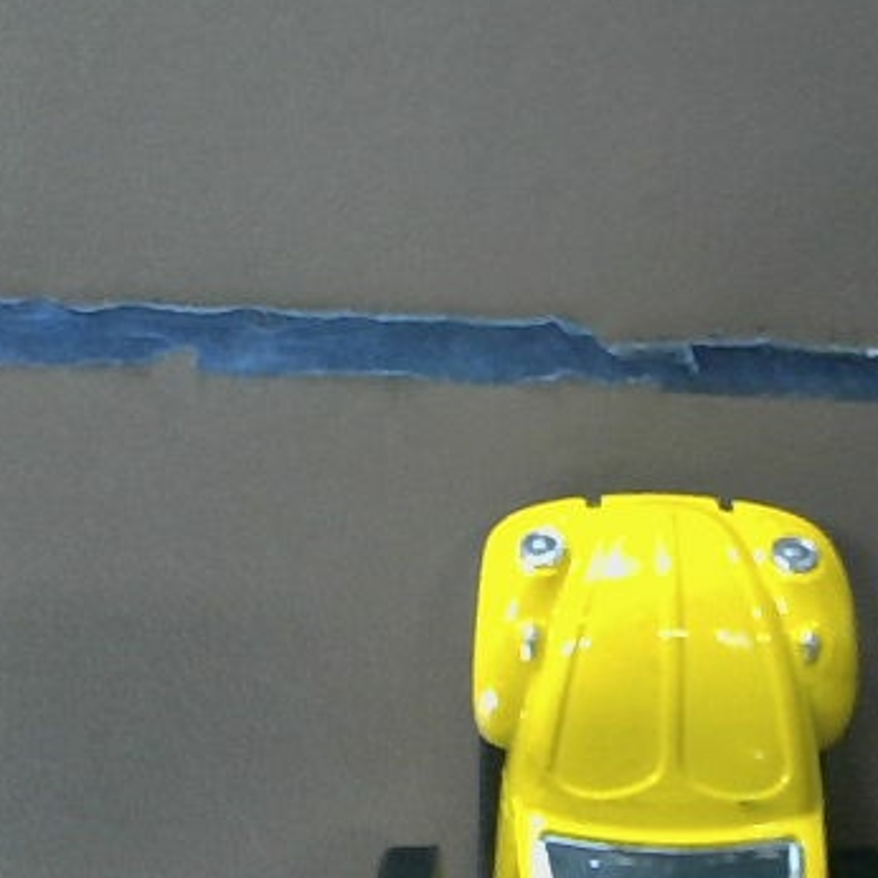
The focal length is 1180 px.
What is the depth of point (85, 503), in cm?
16.5
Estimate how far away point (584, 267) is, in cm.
16.4
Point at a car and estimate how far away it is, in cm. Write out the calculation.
Location: (666, 663)
Edges: (473, 686), (856, 686)
Span in the image = 856 - 473 = 383 px
True span: about 4.8 cm
Distance = focal length * true span / span in the image = 1180 * 4.8 / 383 = 14.8 cm
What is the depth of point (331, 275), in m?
0.164
